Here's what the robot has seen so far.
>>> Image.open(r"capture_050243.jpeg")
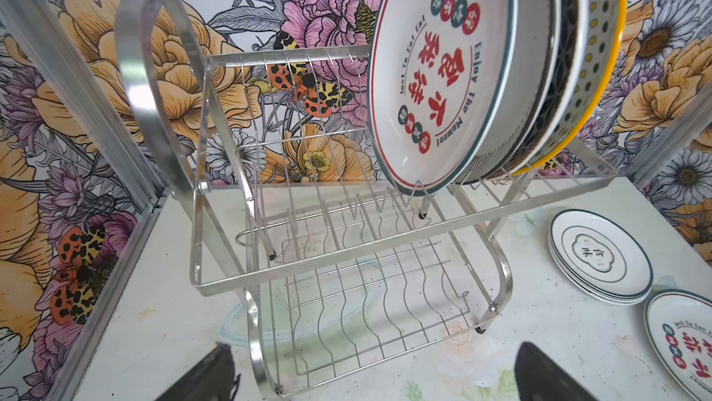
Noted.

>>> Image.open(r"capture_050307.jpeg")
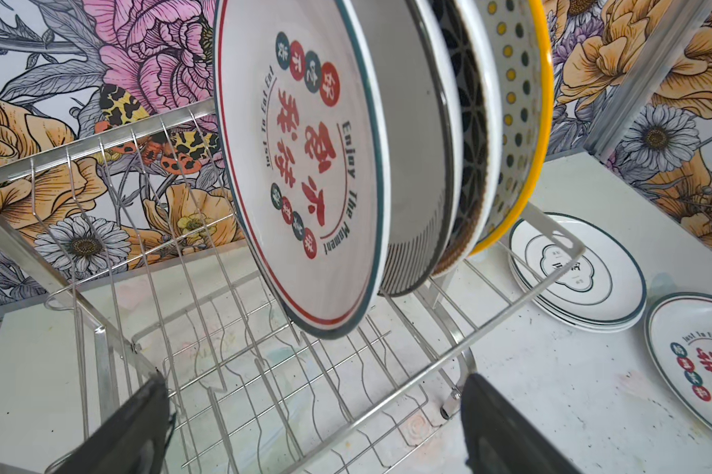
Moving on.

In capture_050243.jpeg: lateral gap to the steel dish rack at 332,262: 2.4 cm left
